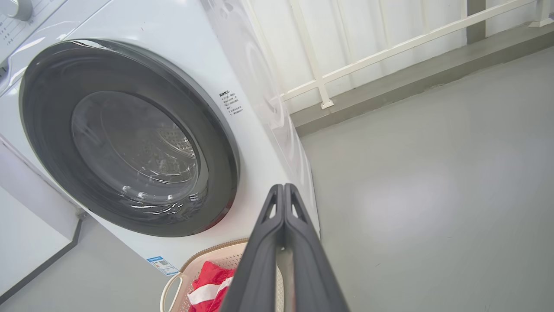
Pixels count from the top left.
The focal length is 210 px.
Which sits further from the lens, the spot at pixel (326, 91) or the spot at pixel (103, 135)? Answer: The spot at pixel (326, 91)
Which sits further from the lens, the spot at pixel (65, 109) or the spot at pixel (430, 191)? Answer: The spot at pixel (430, 191)
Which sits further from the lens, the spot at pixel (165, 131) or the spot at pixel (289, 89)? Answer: The spot at pixel (289, 89)
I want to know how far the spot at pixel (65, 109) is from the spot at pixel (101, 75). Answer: 135 millimetres
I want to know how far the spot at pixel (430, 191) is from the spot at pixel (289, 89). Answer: 900 millimetres
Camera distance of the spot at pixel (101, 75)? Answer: 355 millimetres
